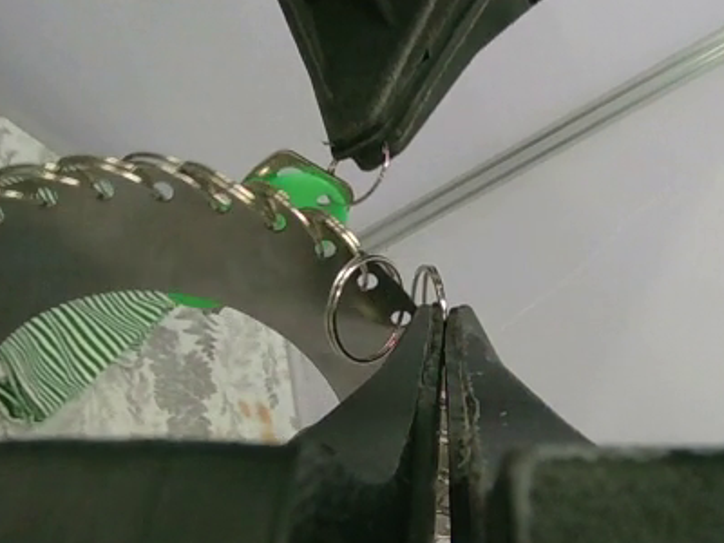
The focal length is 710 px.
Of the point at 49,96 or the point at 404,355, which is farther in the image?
the point at 49,96

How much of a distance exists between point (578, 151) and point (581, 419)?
14.85 inches

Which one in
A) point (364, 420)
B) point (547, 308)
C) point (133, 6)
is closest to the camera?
point (364, 420)

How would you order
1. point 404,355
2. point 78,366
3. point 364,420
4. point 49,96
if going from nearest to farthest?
1. point 364,420
2. point 404,355
3. point 78,366
4. point 49,96

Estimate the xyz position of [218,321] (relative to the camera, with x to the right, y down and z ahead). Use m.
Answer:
(-0.172, 0.059, 0.896)

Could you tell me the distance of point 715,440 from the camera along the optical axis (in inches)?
27.01

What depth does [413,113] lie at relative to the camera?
6.40 inches

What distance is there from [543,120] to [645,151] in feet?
0.475

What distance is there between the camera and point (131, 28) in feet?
2.483

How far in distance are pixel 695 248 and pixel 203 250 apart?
2.528 ft

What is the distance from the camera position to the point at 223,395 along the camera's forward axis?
82.7 cm

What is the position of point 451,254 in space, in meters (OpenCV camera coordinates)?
(0.126, -0.024, 0.982)

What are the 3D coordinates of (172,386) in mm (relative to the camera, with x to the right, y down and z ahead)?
(-190, 116, 756)

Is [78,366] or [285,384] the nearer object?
[78,366]

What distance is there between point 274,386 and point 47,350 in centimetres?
36.4

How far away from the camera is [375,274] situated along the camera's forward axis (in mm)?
149

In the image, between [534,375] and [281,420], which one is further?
[281,420]

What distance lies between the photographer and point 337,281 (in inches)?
5.84

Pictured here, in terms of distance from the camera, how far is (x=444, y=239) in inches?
39.31

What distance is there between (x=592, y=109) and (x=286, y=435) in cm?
59.1

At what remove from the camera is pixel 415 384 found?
9.9 centimetres

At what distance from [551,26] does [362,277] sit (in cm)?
78.8

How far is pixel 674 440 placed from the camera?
2.323 feet
